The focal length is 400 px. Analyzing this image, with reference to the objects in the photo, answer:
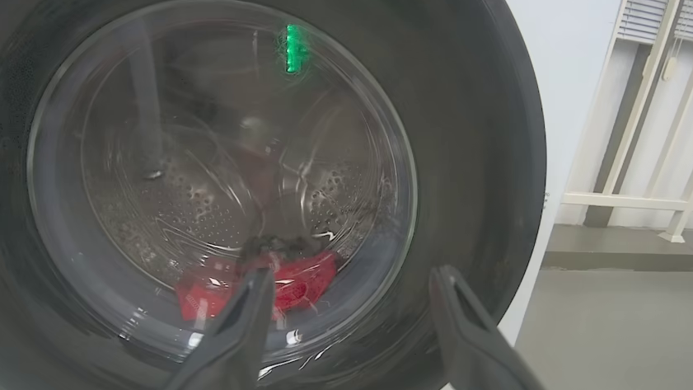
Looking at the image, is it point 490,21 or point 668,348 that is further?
point 668,348

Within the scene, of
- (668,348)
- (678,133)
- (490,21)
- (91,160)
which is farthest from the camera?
(678,133)

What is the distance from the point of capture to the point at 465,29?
273mm

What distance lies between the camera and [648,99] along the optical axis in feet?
4.517

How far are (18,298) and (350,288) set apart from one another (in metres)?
0.288

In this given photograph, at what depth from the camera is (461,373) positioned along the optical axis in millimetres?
73

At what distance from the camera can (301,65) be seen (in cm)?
33.2

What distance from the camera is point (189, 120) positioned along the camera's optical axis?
1.203 feet

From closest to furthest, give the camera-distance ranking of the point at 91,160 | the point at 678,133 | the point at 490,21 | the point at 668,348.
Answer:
the point at 490,21, the point at 91,160, the point at 668,348, the point at 678,133

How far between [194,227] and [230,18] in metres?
0.212

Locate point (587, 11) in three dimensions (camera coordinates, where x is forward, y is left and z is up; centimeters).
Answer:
(33.0, -19.4, 14.7)

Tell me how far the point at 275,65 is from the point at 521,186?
0.713 ft

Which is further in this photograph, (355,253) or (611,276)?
(611,276)

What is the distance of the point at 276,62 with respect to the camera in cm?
33.1

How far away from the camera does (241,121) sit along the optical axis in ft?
1.214

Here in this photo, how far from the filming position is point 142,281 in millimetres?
411

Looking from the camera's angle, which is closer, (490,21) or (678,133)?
(490,21)

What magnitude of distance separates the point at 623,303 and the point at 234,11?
1423 mm

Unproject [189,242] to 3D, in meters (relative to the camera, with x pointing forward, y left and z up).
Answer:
(0.418, 0.165, -0.051)

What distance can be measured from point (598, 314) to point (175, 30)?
51.50 inches

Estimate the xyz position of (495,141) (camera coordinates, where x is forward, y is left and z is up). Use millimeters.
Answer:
(303, -112, 39)

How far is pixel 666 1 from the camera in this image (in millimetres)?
1244

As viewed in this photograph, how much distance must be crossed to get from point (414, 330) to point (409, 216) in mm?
107
